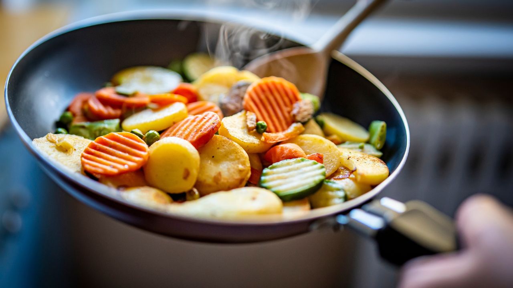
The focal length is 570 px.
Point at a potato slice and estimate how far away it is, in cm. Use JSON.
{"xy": [232, 204], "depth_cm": 31.2}
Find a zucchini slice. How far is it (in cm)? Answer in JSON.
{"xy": [146, 80], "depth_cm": 45.3}
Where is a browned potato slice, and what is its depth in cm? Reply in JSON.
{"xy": [222, 166], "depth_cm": 34.8}
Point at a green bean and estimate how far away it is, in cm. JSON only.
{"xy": [95, 128], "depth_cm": 38.1}
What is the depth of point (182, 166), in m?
0.332
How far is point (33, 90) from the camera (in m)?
0.387
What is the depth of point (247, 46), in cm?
51.4
